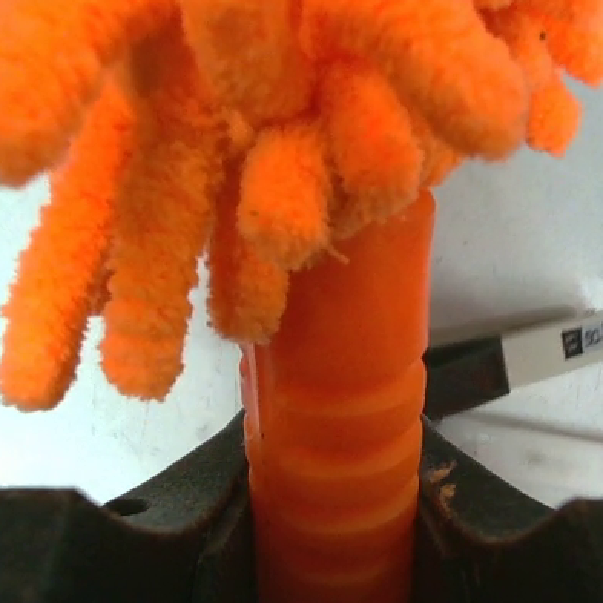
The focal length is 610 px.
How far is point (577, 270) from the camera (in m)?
0.335
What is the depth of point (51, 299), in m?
0.061
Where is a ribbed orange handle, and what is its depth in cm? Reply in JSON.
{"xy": [333, 392], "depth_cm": 7.6}
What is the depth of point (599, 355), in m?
0.291
